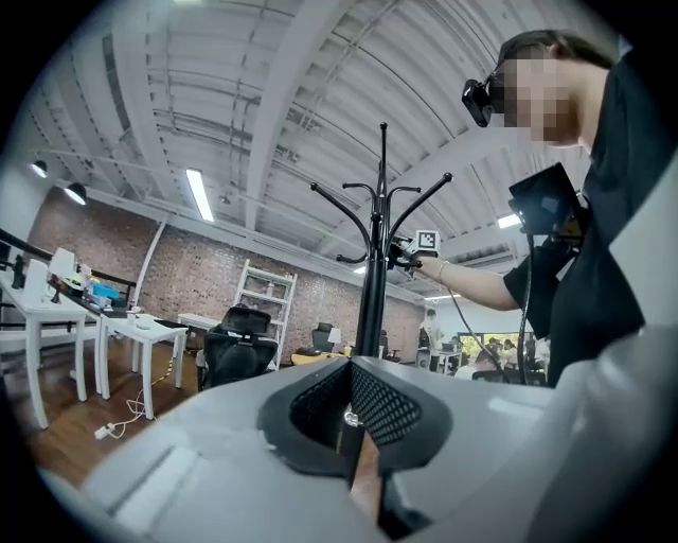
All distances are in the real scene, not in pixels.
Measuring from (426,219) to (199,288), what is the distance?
4.39 m

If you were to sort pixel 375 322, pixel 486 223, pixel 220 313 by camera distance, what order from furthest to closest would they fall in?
pixel 220 313, pixel 486 223, pixel 375 322

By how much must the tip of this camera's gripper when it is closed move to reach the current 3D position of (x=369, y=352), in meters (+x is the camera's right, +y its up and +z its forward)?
(0.043, -0.103, 0.196)

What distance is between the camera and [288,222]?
307.9cm

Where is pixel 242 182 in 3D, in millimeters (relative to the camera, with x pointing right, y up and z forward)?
(-1632, 1492, 2083)

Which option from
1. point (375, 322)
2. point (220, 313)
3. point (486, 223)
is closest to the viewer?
point (375, 322)

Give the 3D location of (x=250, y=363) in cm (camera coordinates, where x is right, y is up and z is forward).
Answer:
(-66.7, -62.0, 95.9)

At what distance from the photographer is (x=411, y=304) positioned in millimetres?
5198

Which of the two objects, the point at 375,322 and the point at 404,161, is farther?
the point at 404,161

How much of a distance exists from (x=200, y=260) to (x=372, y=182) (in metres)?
3.52

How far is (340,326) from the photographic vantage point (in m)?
4.11

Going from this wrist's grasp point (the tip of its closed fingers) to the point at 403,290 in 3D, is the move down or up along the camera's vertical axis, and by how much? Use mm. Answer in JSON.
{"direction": "down", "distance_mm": 372}

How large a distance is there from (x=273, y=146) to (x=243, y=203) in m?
1.59

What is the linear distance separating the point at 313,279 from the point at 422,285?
322.2 centimetres

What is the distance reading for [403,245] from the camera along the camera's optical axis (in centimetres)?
48.6

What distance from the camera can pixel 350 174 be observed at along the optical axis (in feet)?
6.05

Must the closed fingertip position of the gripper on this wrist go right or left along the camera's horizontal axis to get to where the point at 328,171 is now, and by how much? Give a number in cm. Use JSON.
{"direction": "left", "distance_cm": 20.5}

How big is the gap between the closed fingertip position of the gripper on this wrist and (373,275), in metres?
0.26

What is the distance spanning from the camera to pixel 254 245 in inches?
129.09

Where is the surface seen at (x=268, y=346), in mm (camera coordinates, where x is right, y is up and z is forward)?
(-553, -513, 1049)

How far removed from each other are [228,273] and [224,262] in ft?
0.81

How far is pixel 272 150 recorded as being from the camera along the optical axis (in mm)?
1465

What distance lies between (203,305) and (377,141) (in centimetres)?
391.0

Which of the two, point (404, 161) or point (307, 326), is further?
point (307, 326)

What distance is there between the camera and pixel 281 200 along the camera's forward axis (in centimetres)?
248.0

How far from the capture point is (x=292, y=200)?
8.079 ft
